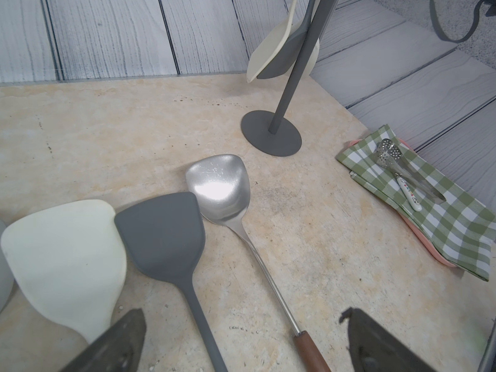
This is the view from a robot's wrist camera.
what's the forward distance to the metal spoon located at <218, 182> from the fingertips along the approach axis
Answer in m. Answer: 0.21 meters.
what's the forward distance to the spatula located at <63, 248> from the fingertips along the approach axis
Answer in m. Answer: 0.09 meters.
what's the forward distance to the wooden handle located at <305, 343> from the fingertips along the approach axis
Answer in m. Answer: 0.08 meters.
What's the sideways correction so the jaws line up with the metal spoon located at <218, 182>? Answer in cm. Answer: Left 3 centimeters.
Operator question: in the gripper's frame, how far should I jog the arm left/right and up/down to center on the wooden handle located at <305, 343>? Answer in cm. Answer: Right 7 centimeters, then down 15 centimeters.
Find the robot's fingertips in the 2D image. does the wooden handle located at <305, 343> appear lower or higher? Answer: Lower.
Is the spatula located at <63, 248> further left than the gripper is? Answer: Yes.
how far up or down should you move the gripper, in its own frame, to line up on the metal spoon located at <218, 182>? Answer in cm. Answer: Down 3 centimeters.
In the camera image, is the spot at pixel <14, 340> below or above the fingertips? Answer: Below.
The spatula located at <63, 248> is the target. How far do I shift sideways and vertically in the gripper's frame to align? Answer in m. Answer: Left 0.17 meters, then down 0.04 meters.
